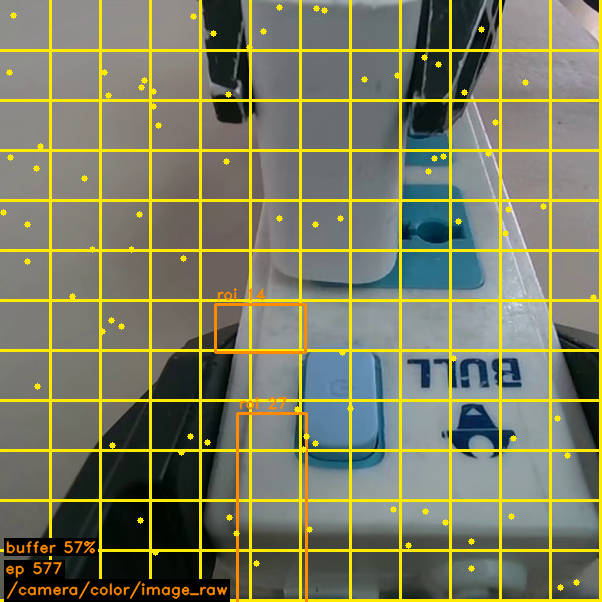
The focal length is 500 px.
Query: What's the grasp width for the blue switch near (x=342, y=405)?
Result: 1.3 cm
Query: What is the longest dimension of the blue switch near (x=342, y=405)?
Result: 2.0 cm
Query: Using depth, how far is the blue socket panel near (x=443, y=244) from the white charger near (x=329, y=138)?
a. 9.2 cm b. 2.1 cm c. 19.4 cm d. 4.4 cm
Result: d
